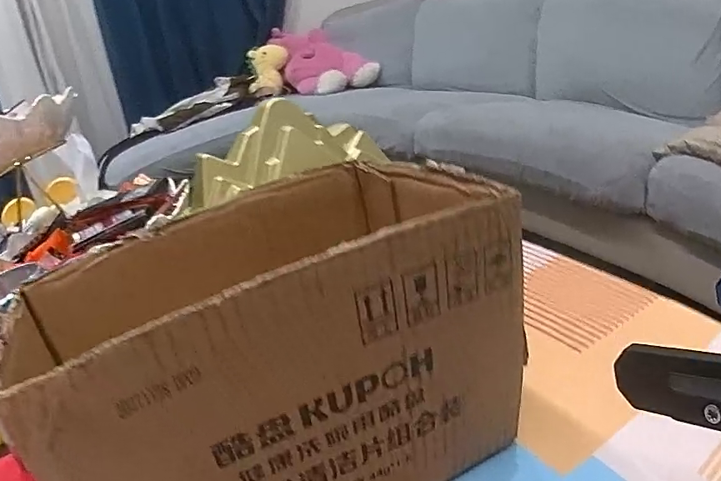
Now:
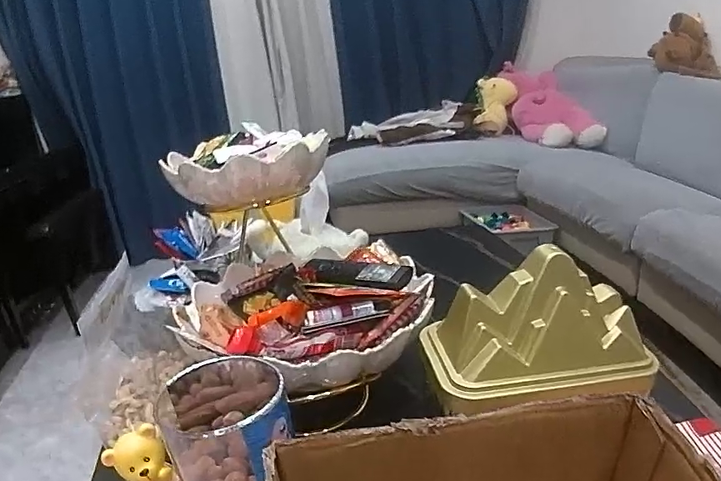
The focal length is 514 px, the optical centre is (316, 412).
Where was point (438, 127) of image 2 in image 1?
[214, 102]
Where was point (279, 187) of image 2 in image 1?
[34, 142]
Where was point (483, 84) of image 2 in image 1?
[253, 55]
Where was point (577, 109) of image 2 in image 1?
[347, 54]
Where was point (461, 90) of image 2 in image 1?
[233, 67]
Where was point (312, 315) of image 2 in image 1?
[77, 236]
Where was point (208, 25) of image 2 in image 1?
out of view
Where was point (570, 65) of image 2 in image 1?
[337, 17]
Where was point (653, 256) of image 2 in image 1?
[436, 151]
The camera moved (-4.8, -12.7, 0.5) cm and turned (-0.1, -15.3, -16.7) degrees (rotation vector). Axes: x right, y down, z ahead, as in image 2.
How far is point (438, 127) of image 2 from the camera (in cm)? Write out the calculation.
Match in image 1: (214, 102)
Lens distortion: too large to triangulate
Depth: about 185.0 cm
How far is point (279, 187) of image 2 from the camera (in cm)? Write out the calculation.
Match in image 1: (34, 142)
Lens distortion: too large to triangulate
Depth: about 50.0 cm
